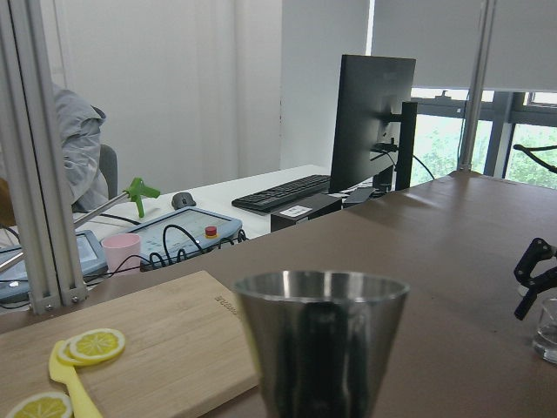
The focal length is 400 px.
Point x=178, y=118 vs point x=439, y=355: how much deeper into the scene is the first? (in cm) Format: JSON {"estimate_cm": 219.8}
Point x=117, y=99 vs point x=151, y=370: how much deeper into the scene is the first? (in cm) Format: JSON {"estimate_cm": 196.2}
Point x=302, y=111 vs point x=555, y=333: how much deeper into the scene is the first? (in cm) Format: JSON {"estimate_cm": 198.9}
What's the depth of point x=181, y=252 in this frame? (in cm) Format: JSON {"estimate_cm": 80.0}
what's the real distance point x=117, y=99 to point x=151, y=370
(in cm) Format: JSON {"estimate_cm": 228.1}
Measure point x=439, y=355 to point x=178, y=118, straight line. (in cm) Format: JSON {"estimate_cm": 248.1}
